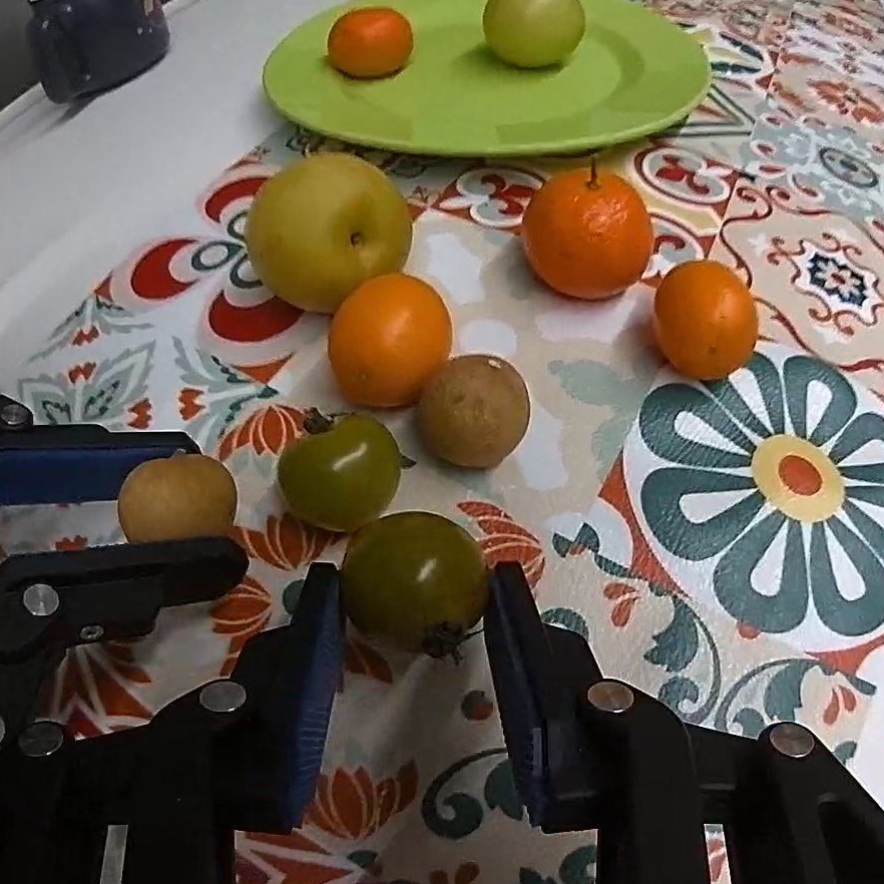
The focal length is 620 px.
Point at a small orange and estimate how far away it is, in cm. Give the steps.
Position in the image: (391, 328)
Edges: (389, 274), (389, 407)
Apparent span = 407 − 274 = 133 px
Actual span ≈ 3.5 cm
Depth = focal length × actual span / apparent span = 620 × 3.5 / 133 = 16.3 cm
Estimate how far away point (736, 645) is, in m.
0.126
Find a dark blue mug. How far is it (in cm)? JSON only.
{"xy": [95, 29], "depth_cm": 30.0}
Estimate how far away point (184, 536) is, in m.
0.127
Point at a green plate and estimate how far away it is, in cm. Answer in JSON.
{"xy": [635, 74], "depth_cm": 25.0}
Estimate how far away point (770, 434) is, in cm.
15.6
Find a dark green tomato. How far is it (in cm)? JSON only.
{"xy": [413, 585], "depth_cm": 10.5}
